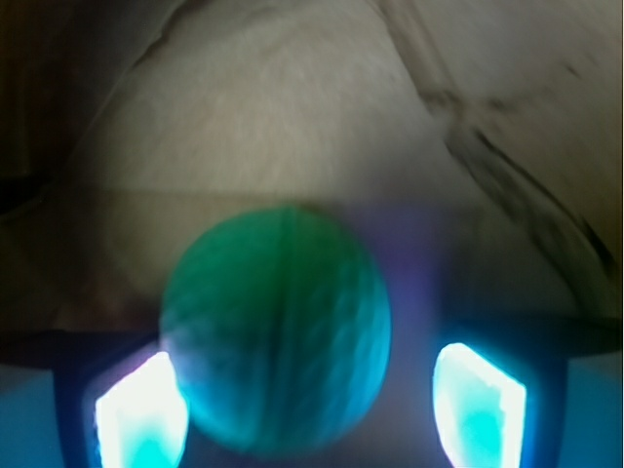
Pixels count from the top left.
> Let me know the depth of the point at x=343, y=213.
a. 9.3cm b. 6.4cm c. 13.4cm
a. 9.3cm
